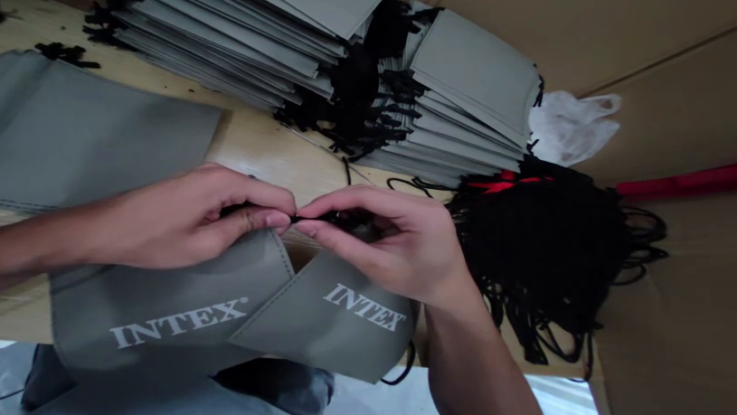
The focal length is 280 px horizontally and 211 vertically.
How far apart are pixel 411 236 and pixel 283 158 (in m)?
0.193

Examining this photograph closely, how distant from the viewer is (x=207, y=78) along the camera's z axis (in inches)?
9.58

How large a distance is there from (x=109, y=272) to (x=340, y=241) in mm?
171

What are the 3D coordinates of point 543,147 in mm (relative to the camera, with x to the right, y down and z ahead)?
(284, -136, 547)

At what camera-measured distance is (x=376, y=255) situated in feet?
0.634

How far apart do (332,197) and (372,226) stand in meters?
0.047

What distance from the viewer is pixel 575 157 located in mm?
549

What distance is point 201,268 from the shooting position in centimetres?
18.7

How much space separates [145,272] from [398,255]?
0.582 ft

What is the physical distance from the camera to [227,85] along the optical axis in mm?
251

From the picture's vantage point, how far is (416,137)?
0.313 metres

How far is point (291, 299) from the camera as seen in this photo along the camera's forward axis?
214mm

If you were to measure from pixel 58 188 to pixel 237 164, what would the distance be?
0.151 metres

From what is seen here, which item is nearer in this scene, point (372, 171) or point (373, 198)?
point (373, 198)

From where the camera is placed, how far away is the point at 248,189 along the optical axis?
15.8 cm

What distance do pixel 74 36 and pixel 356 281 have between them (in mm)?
417

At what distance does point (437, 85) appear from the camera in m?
0.319

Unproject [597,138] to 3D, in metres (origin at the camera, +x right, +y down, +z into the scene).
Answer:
(0.350, -0.148, 0.531)

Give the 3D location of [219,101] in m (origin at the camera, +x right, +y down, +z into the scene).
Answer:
(-0.164, -0.158, 0.278)
